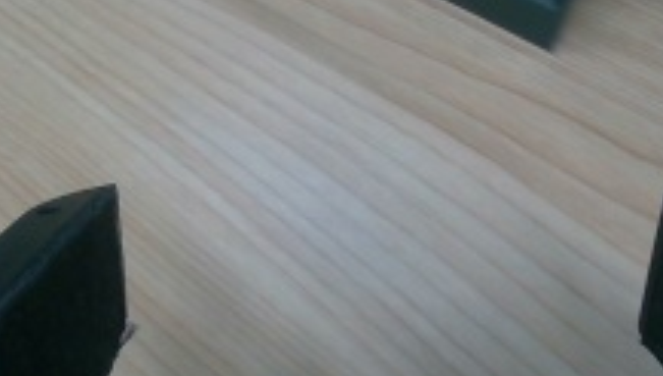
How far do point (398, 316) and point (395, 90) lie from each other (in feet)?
0.207

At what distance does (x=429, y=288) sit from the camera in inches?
5.61

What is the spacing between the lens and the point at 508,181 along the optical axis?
158 mm

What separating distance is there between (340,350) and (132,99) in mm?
87

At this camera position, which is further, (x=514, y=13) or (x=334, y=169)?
(x=514, y=13)

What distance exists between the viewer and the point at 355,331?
137 mm

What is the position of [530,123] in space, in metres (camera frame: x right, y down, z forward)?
(0.050, -0.016, 0.168)

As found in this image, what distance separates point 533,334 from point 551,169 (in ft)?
0.140

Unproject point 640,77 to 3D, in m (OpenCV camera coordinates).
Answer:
(0.081, -0.029, 0.176)

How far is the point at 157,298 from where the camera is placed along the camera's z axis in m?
0.142

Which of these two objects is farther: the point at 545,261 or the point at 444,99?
the point at 444,99

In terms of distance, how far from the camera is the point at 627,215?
6.00 inches

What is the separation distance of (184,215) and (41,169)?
39 millimetres

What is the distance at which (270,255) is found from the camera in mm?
147

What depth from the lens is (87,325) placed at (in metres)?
0.081

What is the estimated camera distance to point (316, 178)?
0.159 m

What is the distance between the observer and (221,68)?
0.179 metres

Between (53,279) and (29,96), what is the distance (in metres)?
0.117

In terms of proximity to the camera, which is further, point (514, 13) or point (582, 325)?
point (514, 13)

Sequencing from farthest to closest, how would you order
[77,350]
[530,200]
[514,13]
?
[514,13] > [530,200] > [77,350]

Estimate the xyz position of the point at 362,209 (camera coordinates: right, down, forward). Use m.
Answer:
(0.007, 0.005, 0.154)

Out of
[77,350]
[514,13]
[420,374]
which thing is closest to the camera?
[77,350]

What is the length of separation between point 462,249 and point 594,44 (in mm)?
76
